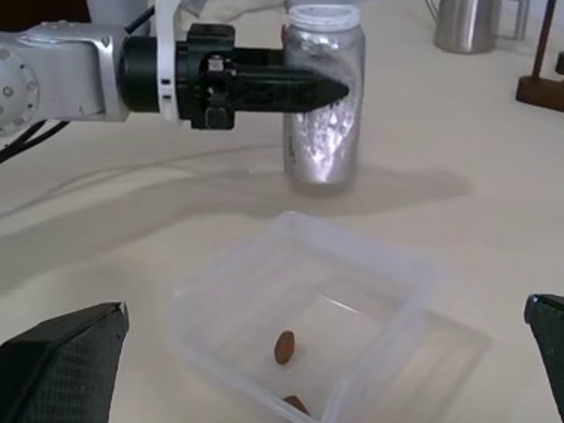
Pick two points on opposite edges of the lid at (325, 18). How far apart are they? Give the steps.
Physical span: about 4.3 cm
Edge pixels: (289, 18), (359, 18)
Span in pixels = 359 - 289 = 70 px
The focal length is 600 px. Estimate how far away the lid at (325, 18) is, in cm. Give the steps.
Depth = focal length * physical span / span in pixels = 600 * 4.3 / 70 = 36.9 cm
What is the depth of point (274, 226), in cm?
34.1
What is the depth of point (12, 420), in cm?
6.4
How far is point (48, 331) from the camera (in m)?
0.082
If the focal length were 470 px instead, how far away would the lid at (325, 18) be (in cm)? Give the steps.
Depth = focal length * physical span / span in pixels = 470 * 4.3 / 70 = 28.9 cm
